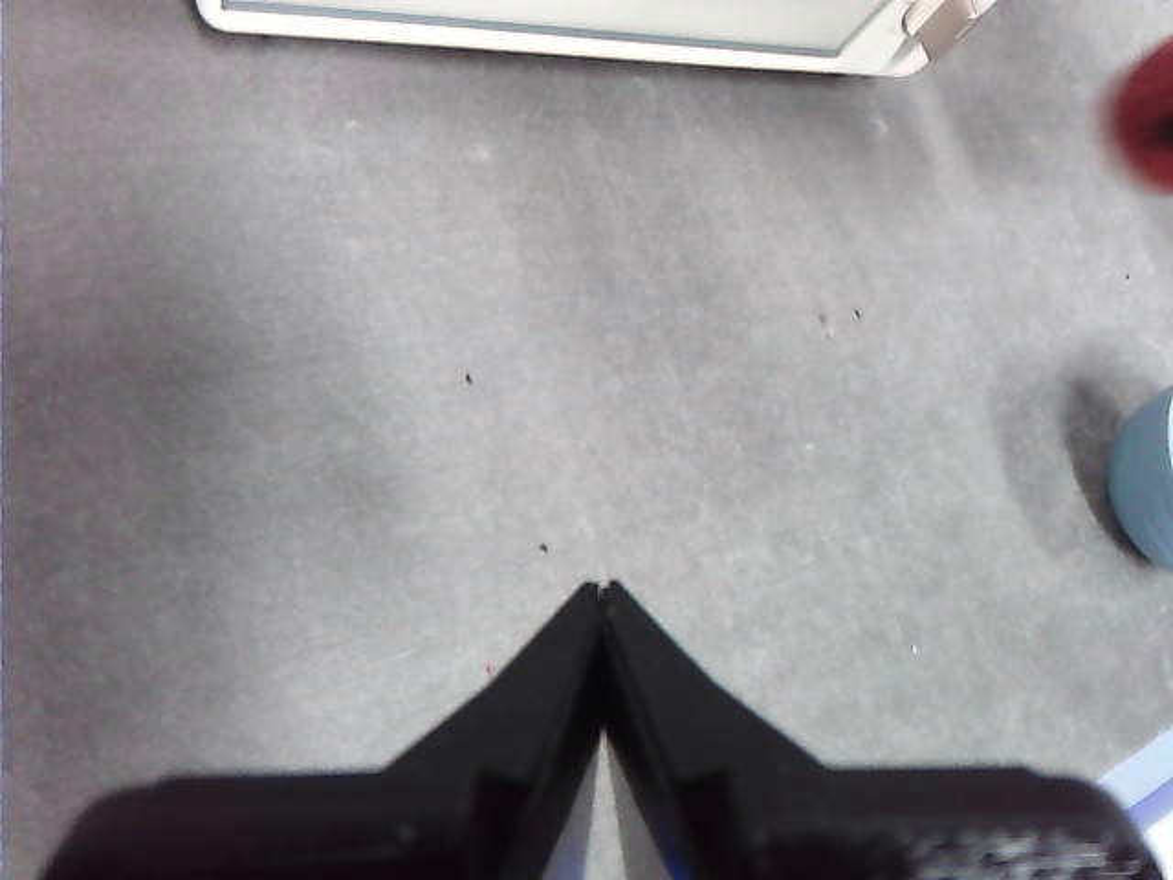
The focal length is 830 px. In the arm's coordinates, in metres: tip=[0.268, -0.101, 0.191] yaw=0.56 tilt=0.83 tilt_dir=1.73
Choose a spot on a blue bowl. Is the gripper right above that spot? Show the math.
Blue bowl: at (1142, 457)
Going straight down, the gripper lands at: (388, 722)
Gap right in the picture: about 0.374 m
Gap up in the picture: about 0.139 m
Picture right, in the arm's axes = (cos(yaw), sin(yaw)) = (cos(0.56), sin(0.56)) = (0.847, 0.531)
Picture up, in the arm's axes = (-sin(yaw), cos(yaw)) = (-0.531, 0.847)
Move = gap right * picture right + gap up * picture up = 0.374 * (0.847, 0.531) + 0.139 * (-0.531, 0.847) = (0.243, 0.316) m
New position = tip + move = (0.268, -0.101) + (0.243, 0.316) = (0.511, 0.215) m
Length of the move = sqrt(0.243^2 + 0.316^2) = 0.399 m
Lined up (within 0.02 m)? 0.399 >= 0.02, so no
